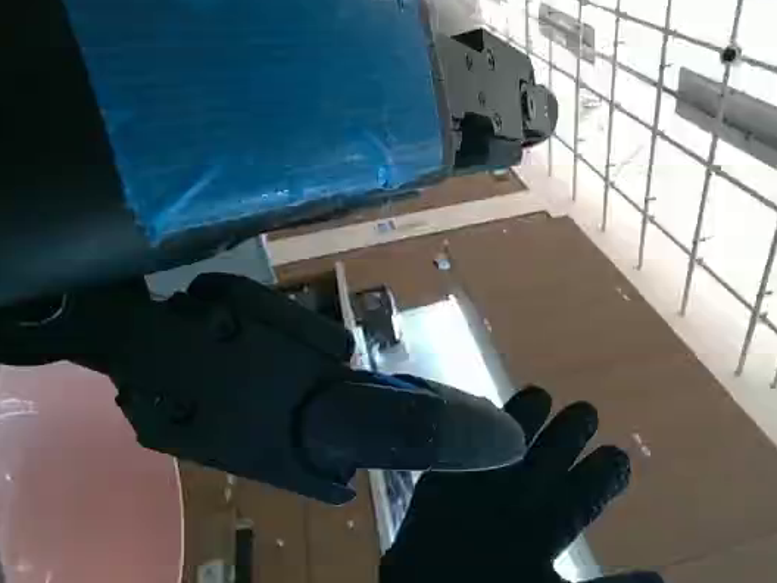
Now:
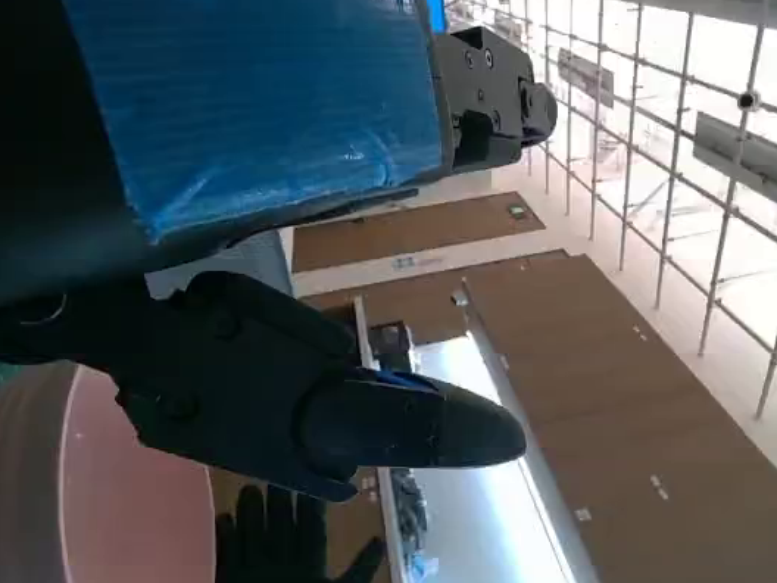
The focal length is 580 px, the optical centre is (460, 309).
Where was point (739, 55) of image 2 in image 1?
[722, 7]
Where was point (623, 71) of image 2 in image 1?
[604, 26]
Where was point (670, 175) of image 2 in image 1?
[652, 133]
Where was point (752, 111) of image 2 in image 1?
[735, 65]
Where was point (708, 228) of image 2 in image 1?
[690, 187]
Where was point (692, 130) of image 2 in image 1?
[674, 86]
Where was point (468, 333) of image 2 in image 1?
[451, 297]
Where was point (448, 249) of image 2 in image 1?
[429, 212]
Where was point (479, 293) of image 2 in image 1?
[461, 257]
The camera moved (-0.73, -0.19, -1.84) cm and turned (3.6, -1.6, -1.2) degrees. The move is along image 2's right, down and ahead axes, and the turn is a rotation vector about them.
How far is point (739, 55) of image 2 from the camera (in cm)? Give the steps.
In image 1: (722, 7)
Lens distortion: small
Corrected for the turn = (722, 7) rotated by (-3.6, 1.6, 1.2) degrees = (739, 54)
Shift in y = 54 - 55 = -1 px, too small to triangulate
Depth by eye ≈ 300.2 cm
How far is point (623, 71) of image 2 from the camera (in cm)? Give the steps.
In image 1: (604, 26)
Lens distortion: small
Corrected for the turn = (604, 26) rotated by (-3.6, 1.6, 1.2) degrees = (622, 71)
Shift in x = 622 - 623 = -1 px, too small to triangulate
Depth by eye ≈ 398.0 cm
